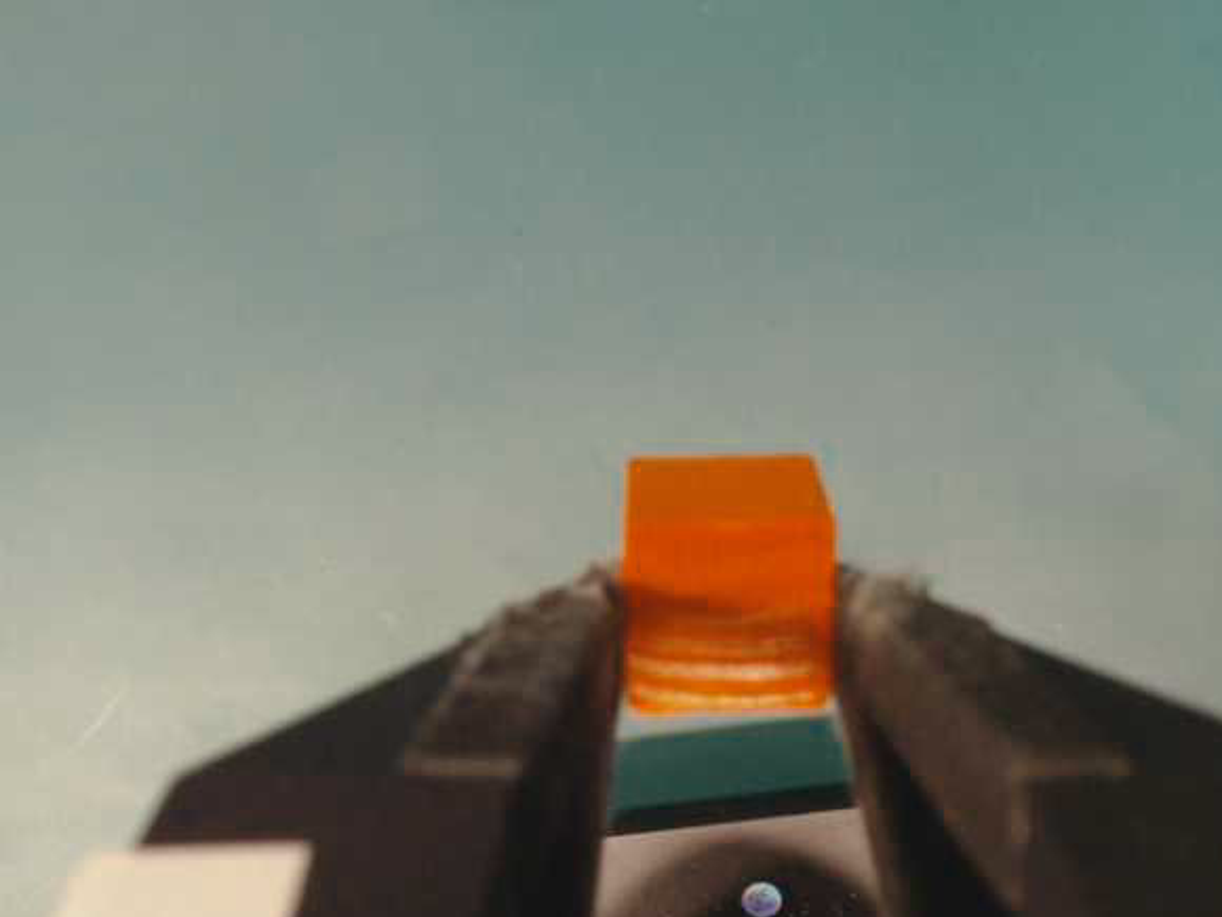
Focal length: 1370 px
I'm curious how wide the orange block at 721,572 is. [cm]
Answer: 2.2 cm
